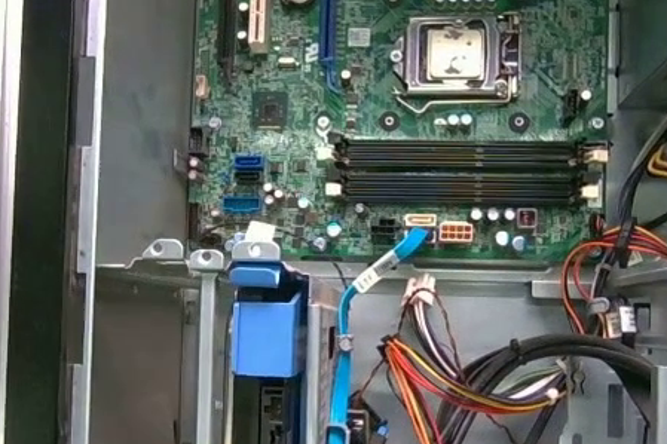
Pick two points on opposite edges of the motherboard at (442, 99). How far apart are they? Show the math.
True span ≈ 24.4 cm
Opposite edges: (194, 96), (606, 102)
Span in the image = √((606 − 194)² + (102 − 96)²) = 412 px
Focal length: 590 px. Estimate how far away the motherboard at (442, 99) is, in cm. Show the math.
Distance from the camera = focal length × true span / span in the image = 590 × 24.4 / 412 = 34.9 cm
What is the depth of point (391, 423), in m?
0.356
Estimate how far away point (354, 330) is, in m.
0.357
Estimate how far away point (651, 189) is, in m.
0.344
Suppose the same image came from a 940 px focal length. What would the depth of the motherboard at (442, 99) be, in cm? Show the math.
Distance from the camera = focal length × true span / span in the image = 940 × 24.4 / 412 = 55.7 cm
